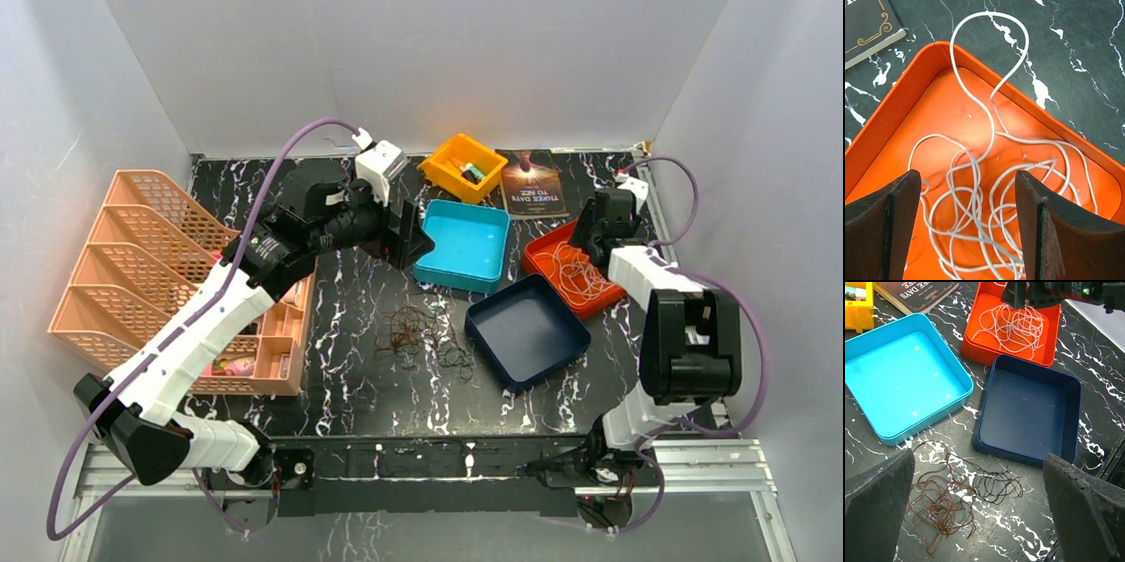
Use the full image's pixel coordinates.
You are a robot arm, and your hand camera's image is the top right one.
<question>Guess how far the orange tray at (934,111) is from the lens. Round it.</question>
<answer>22 cm</answer>
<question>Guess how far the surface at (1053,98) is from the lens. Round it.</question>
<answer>22 cm</answer>
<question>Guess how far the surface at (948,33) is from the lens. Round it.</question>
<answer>23 cm</answer>
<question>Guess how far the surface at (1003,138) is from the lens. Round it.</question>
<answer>22 cm</answer>
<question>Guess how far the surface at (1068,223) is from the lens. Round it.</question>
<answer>7 cm</answer>
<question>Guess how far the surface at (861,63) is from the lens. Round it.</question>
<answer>23 cm</answer>
